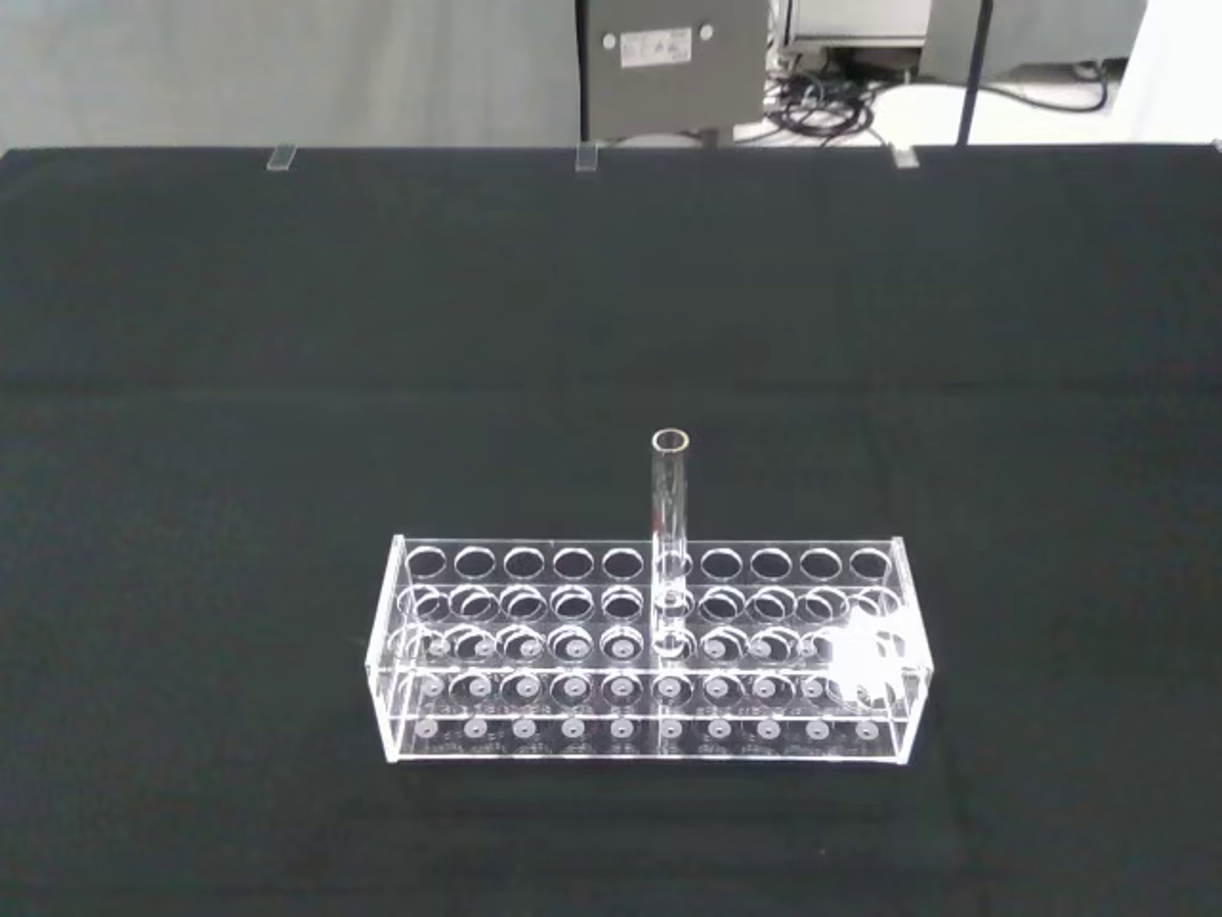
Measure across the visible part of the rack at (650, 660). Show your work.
Physical span ≈ 24.8 cm
Opposite edges: (381, 595), (915, 597)
Span in the image = √((915 - 381)² + (597 - 595)²) = 534 px
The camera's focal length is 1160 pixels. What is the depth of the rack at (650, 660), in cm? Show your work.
Depth = focal length × physical span / span in the image = 1160 × 24.8 / 534 = 53.9 cm
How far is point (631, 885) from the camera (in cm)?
51.7
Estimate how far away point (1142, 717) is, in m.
0.58
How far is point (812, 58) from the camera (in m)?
2.75
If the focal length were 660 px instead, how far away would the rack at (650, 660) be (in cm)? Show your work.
Depth = focal length × physical span / span in the image = 660 × 24.8 / 534 = 30.7 cm
